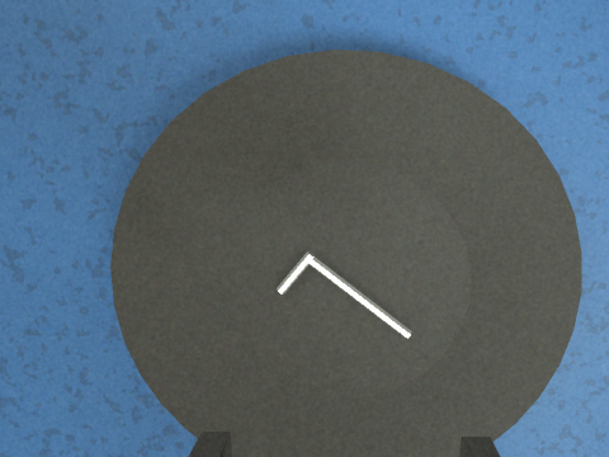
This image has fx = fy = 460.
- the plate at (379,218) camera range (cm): 20.7
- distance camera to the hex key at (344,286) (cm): 21.3
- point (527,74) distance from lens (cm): 18.8
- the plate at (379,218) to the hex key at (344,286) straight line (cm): 3.6
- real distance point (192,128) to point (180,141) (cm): 0.7
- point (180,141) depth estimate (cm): 19.5
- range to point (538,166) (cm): 18.2
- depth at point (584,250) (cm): 20.5
